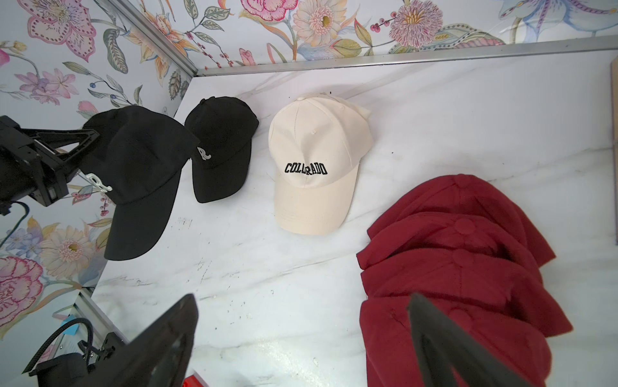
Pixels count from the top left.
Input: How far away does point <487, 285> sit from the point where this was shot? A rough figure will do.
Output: 19 cm
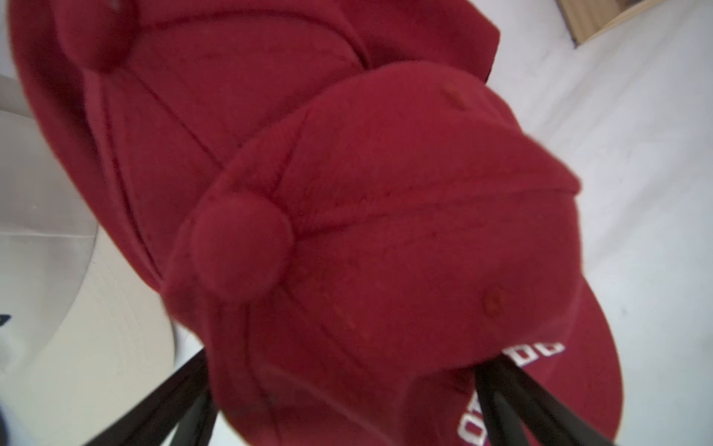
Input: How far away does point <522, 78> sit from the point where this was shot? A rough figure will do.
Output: 15 cm
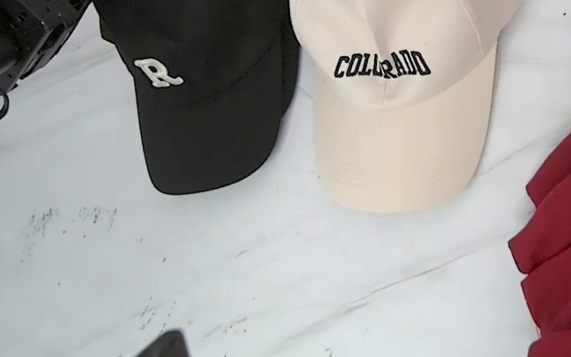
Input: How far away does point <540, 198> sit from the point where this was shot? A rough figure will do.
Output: 34 cm
